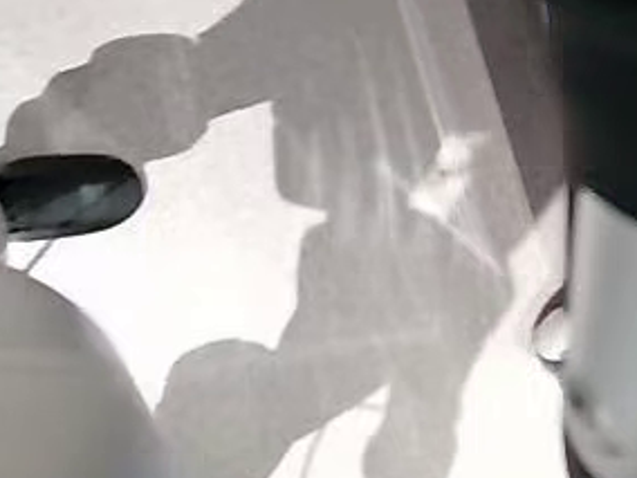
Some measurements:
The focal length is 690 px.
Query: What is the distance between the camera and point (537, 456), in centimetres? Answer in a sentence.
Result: The estimated depth of point (537, 456) from the camera is 68.5 centimetres.
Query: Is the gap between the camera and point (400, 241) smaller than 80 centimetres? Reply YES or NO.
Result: YES
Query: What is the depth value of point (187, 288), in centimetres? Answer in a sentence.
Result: The scene depth at point (187, 288) is 60.2 centimetres.
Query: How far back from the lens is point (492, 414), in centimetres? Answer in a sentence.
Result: The range from the camera to point (492, 414) is 67.3 centimetres.
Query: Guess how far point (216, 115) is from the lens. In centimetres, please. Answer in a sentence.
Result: In camera coordinates, point (216, 115) has a depth of 60.4 centimetres.
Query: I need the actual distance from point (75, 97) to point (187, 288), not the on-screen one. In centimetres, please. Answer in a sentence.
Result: A straight line from point (75, 97) to point (187, 288) would be 18.7 centimetres long.
